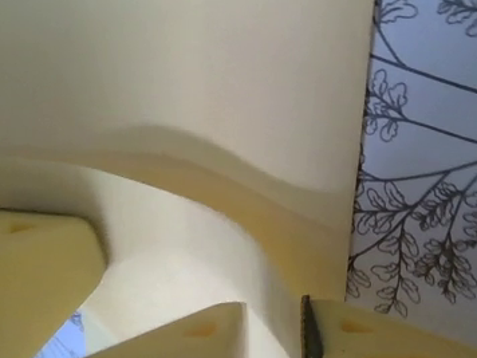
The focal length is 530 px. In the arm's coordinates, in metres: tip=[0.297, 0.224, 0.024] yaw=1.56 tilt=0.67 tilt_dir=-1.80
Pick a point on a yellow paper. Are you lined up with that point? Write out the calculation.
Yellow paper: at (170, 8)
Spot straight below the gripper: (316, 291)
Gap right in the image ≈ -0.035 m
Gap up in the image ≈ 0.054 m
Image right, in the arm's axes = (cos(yaw), sin(yaw)) = (cos(1.56), sin(1.56)) = (0.011, 1.000)
Image up, in the arm's axes = (-sin(yaw), cos(yaw)) = (-1.000, 0.011)
Move = gap right · image right + gap up · image up = -0.035 · (0.011, 1.000) + 0.054 · (-1.000, 0.011) = (-0.054, -0.034) m
Target = tip + move = (0.297, 0.224) + (-0.054, -0.034) = (0.243, 0.190) m
Distance to move = √((-0.054)² + (-0.034)²) = 0.064 m
Lined up (within 0.02 m)? 0.064 ≥ 0.02, so no
